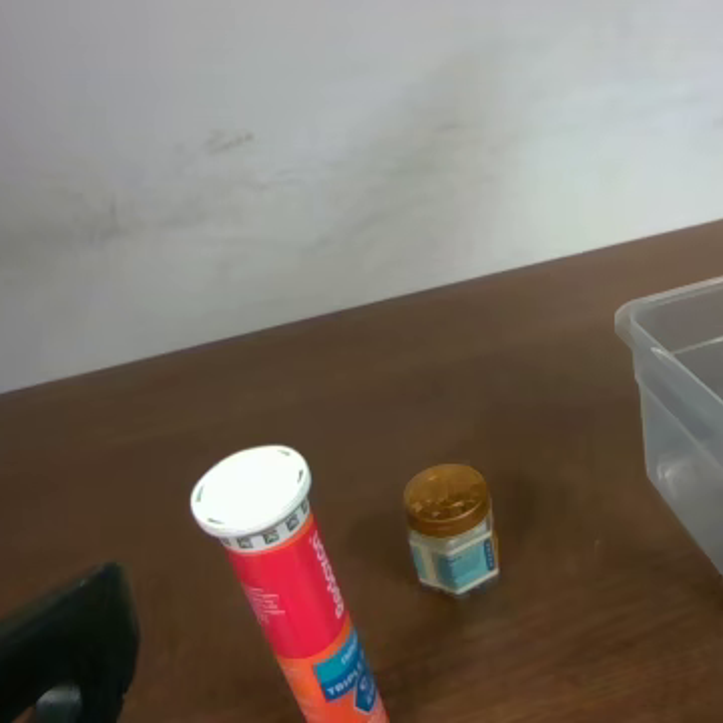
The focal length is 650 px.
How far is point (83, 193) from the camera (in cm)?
53.1
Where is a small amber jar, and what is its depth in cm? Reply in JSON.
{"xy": [446, 491], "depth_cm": 29.4}
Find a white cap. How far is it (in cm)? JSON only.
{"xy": [256, 485], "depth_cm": 17.8}
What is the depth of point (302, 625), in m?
0.191
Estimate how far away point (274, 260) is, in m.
0.591
